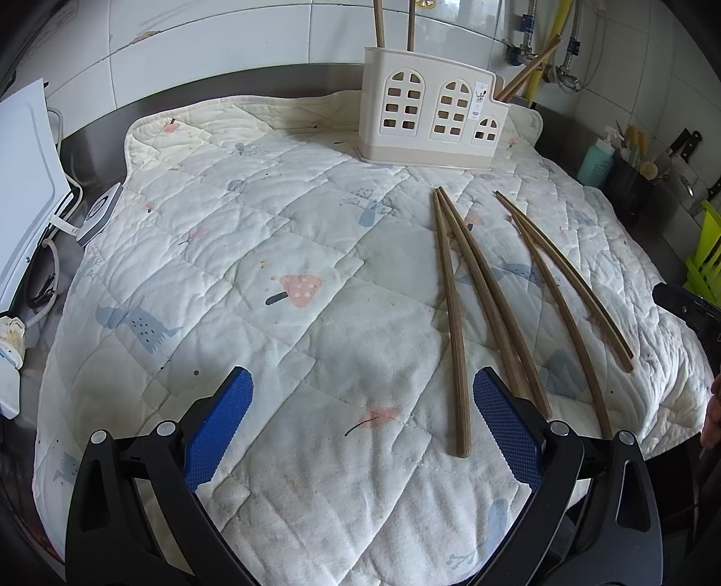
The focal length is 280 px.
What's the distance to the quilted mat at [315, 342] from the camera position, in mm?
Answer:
151mm.
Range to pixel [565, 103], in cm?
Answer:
42.3cm, roughly.
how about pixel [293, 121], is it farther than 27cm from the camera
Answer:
yes
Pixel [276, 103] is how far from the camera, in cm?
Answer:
It's roughly 31.2cm from the lens.
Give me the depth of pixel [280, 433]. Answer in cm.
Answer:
About 11.6cm.
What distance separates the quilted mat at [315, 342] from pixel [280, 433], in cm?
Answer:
5.4cm
